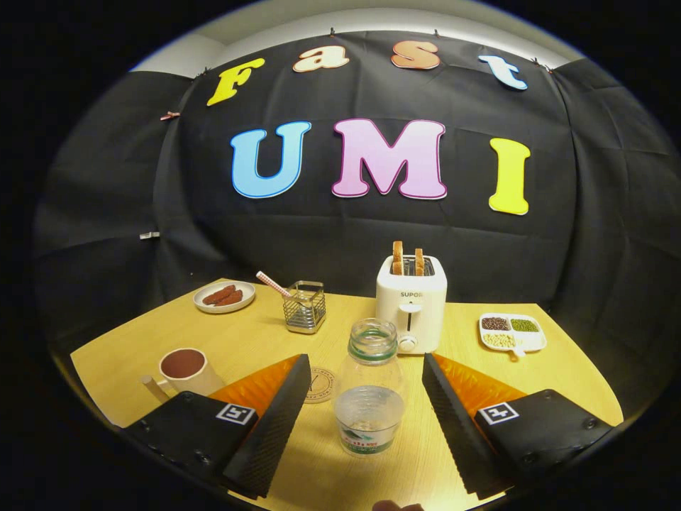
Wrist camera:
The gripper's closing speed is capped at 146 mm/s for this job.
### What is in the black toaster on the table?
The toaster is actually white, and it has slices of bread in it.

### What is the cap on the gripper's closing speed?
146 mm/s

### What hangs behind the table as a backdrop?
Black cloth with colourful letters

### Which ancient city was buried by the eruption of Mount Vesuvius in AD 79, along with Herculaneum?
Pompeii was buried by that eruption.

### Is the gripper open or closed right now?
The gripper is open, with its two fingers spread apart.

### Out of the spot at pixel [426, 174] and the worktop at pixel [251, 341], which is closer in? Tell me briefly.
It's the worktop at pixel [251, 341].

